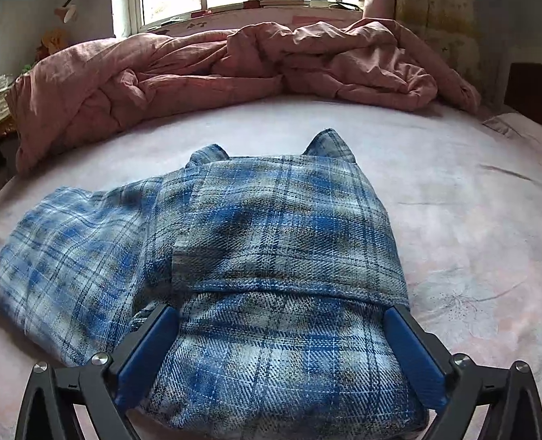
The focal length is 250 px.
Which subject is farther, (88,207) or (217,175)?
(88,207)

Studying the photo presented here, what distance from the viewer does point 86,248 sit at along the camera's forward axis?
0.156 m

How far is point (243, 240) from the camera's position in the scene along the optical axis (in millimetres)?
122

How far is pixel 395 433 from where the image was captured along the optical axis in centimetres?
6.0

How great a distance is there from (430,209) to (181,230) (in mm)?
236

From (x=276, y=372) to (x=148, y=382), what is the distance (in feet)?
0.162

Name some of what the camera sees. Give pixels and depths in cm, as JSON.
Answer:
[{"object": "plaid shirt", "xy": [241, 270], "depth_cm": 11.2}, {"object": "bed", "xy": [464, 214], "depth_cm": 21.7}]

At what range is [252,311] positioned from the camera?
10.1 cm

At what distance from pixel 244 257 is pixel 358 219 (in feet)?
0.217

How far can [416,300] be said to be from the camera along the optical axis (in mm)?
145

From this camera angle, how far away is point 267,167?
0.160 metres

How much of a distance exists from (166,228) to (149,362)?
0.081 metres

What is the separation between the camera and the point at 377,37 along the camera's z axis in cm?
55.8

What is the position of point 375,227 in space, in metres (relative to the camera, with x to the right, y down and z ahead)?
(0.059, 0.004, 0.133)

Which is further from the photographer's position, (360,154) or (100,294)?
(360,154)

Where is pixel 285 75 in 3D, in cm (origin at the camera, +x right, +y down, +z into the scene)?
(3.7, -39.4, 59.8)

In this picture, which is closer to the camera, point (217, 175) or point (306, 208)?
point (306, 208)

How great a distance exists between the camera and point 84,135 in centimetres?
44.5
